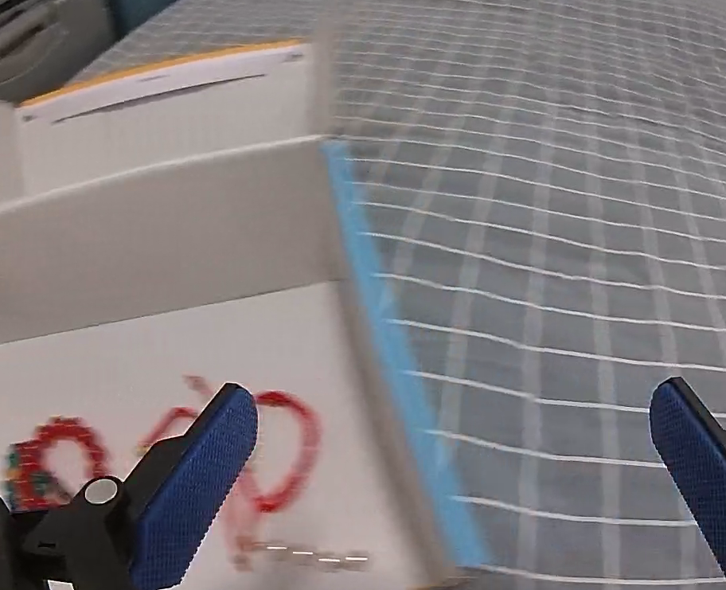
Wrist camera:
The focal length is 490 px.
sensor-to-spot at column 167, row 516 distance	7.6 cm
the spot at column 516, row 51 observed depth	62.1 cm
3D distance between the spot at column 406, row 402 and the spot at column 427, row 399	12.4 cm
farther target (the spot at column 168, row 386, the spot at column 600, row 543)	the spot at column 168, row 386
